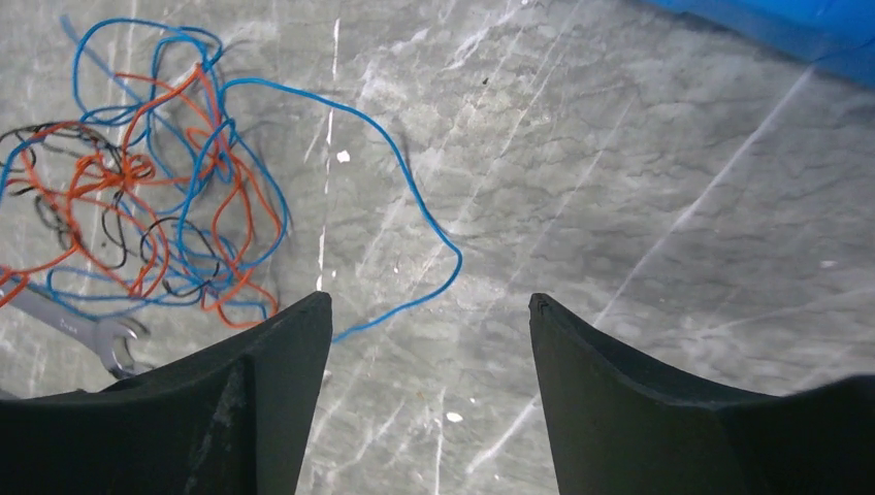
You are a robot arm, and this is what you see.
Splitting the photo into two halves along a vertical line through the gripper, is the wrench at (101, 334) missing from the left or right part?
right
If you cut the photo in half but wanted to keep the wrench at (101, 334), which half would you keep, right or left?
left
